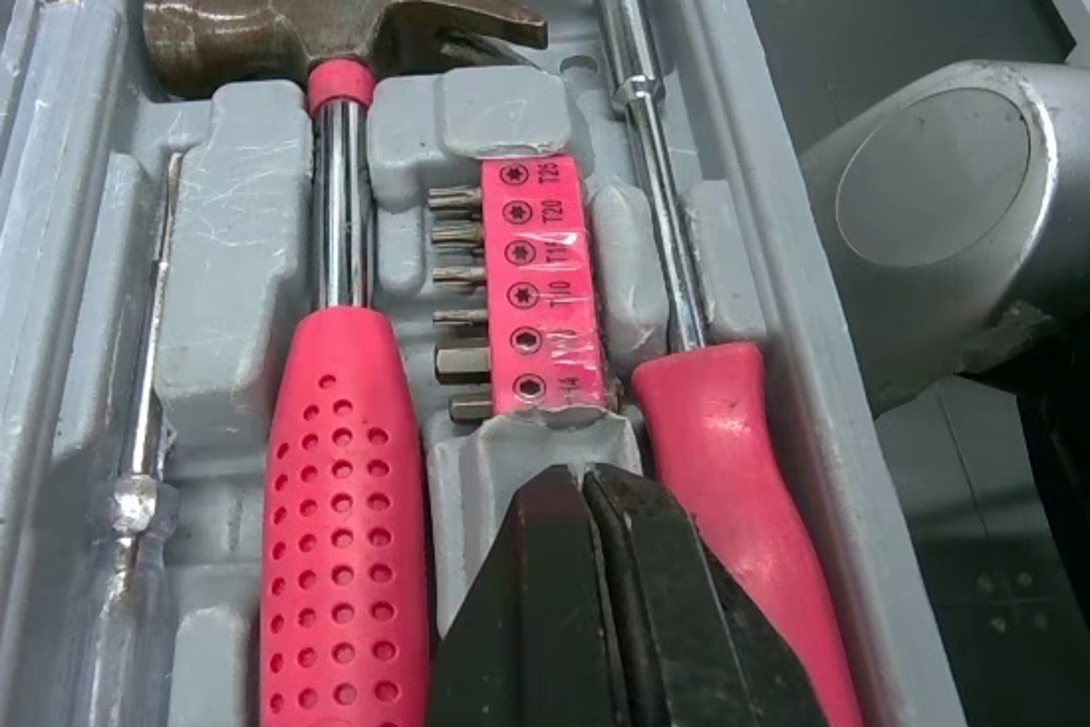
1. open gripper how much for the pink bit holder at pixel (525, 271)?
16 millimetres.
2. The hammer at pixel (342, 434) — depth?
105 millimetres.
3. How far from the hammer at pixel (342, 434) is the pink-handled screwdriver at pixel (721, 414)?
51 millimetres.
